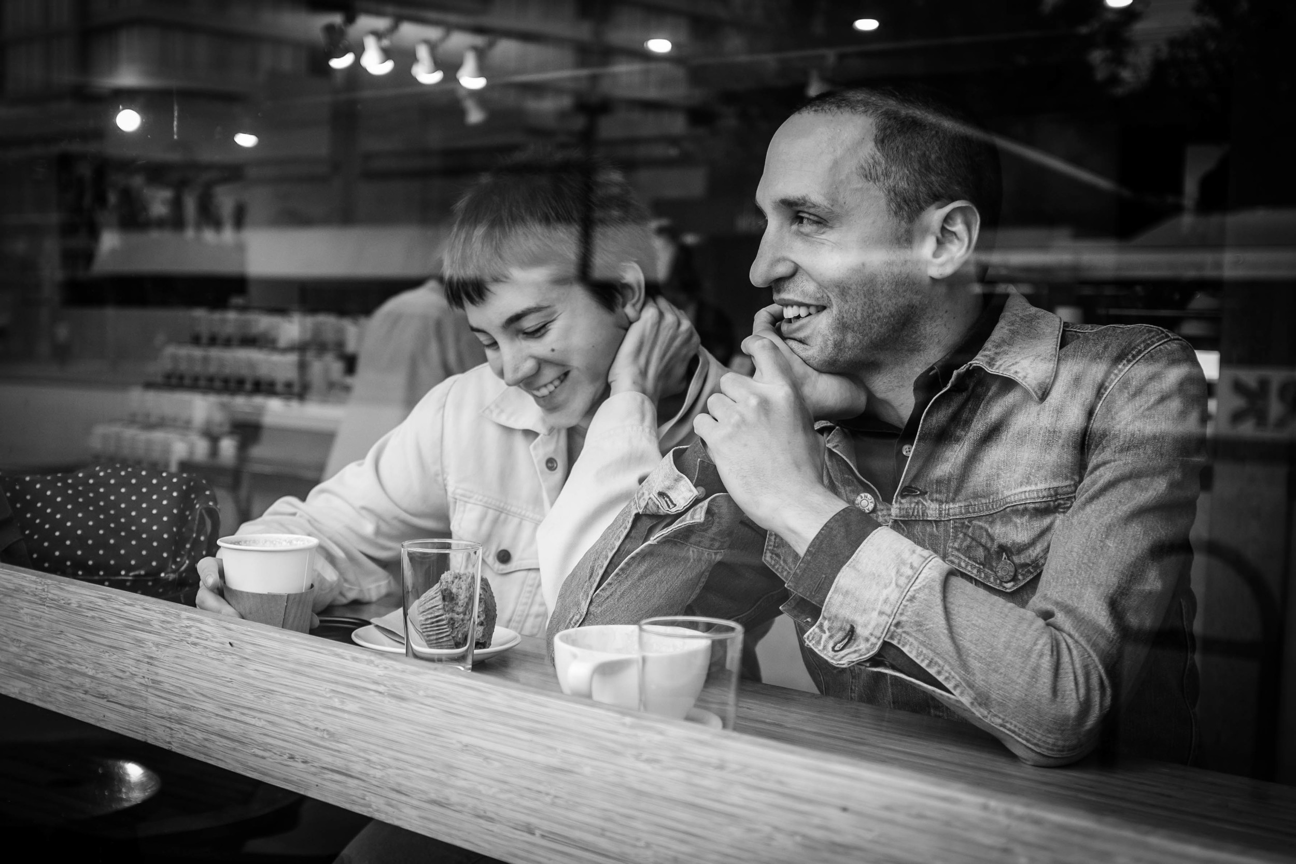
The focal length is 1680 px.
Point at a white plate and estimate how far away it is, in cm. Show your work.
Pixel: (398, 648)
Endpoints: (351, 640), (521, 640)
Size in the image = 521 - 351 = 170 px
Actual size ≈ 16.2 cm
Depth = focal length × actual size / size in the image = 1680 × 16.2 / 170 = 160.1 cm
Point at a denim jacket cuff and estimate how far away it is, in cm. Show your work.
Pixel: (867, 597)
Endpoints: (826, 660), (906, 538)
Size in the image = √((906 - 826)² + (660 - 538)²) = 146 px
Actual size ≈ 11.8 cm
Depth = focal length × actual size / size in the image = 1680 × 11.8 / 146 = 135.8 cm
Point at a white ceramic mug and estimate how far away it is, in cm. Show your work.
Pixel: (631, 668)
Endpoints: (553, 655), (704, 681)
Size in the image = √((704 - 553)² + (681 - 655)²) = 153 px
Actual size ≈ 11.7 cm
Depth = focal length × actual size / size in the image = 1680 × 11.7 / 153 = 128.5 cm
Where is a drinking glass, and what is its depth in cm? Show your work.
Pixel: (428, 579)
Endpoints: (438, 540), (446, 665)
Size in the image = √((446 - 438)² + (665 - 540)²) = 125 px
Actual size ≈ 10.8 cm
Depth = focal length × actual size / size in the image = 1680 × 10.8 / 125 = 145.2 cm
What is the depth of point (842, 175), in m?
1.591
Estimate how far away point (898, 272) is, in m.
1.607
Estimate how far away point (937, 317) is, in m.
1.617
